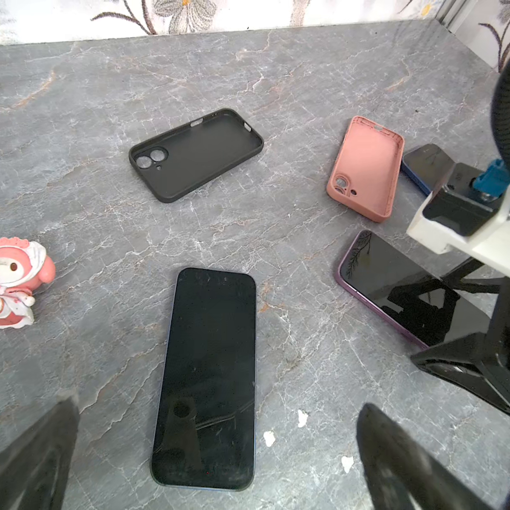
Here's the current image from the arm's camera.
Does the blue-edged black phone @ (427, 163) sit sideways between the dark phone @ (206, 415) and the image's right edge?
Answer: Yes.
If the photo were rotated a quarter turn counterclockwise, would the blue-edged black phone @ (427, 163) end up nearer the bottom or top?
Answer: Top.
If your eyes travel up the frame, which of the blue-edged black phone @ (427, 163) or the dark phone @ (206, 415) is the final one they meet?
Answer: The blue-edged black phone.
